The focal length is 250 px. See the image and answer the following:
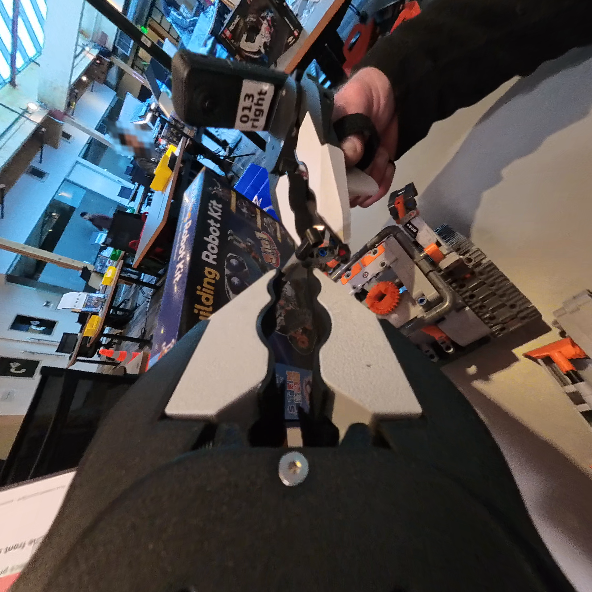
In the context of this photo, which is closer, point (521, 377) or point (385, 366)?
point (385, 366)

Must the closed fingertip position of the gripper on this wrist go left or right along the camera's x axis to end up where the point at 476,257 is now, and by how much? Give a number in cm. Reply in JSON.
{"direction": "right", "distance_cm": 14.4}

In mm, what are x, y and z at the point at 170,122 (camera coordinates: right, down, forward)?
(-1268, -1754, 2512)

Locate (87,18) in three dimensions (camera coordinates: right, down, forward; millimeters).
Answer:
(-4063, -5406, 4831)

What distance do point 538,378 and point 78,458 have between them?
4.216ft

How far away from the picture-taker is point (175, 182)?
217.6cm

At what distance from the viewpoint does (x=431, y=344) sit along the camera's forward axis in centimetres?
23.5

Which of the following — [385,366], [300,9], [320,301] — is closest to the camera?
[385,366]

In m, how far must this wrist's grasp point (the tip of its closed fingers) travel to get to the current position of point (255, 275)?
0.182

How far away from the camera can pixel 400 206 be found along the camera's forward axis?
0.236 meters

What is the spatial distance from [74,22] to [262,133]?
4.666m

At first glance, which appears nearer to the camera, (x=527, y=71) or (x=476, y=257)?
(x=476, y=257)

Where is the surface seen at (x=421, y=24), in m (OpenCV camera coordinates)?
(0.104, -0.226, 0.206)

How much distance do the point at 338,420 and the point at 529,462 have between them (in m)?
0.235

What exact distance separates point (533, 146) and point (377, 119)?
0.195 metres

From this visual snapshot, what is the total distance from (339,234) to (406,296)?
87 mm

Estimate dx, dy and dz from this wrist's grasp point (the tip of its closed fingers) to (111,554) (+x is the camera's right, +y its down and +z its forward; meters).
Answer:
(-0.029, 0.056, -0.112)

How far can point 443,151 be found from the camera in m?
0.338

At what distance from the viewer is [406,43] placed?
0.668ft

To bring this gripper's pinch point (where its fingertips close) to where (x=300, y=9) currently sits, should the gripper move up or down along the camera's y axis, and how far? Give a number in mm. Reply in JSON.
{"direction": "up", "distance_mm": 1468}

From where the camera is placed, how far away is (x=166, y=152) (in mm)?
2551

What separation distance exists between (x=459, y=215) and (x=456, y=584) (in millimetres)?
340

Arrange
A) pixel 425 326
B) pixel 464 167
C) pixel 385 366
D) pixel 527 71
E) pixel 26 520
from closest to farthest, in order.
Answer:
1. pixel 385 366
2. pixel 425 326
3. pixel 26 520
4. pixel 527 71
5. pixel 464 167

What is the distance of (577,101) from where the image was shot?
0.808 ft

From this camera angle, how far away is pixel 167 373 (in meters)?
0.073

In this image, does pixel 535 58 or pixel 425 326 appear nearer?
pixel 425 326

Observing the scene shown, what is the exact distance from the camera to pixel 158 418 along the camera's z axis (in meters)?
0.062
